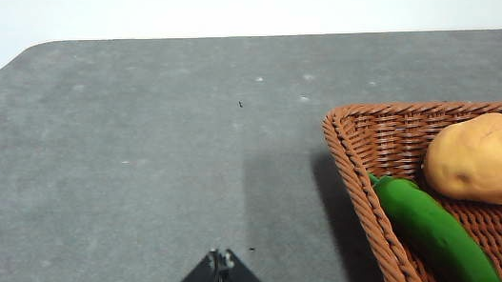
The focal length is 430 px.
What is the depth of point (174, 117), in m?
0.49
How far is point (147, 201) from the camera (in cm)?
35.7
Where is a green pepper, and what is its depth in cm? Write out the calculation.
Pixel: (448, 248)
Endpoints: (438, 278), (482, 251)
Size in the image = √((482 - 438)² + (278 - 251)²) = 52 px
Physical size ≈ 3.0 cm
Depth = focal length × physical size / size in the image = 430 × 3.0 / 52 = 24.8 cm
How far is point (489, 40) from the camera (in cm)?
69.8
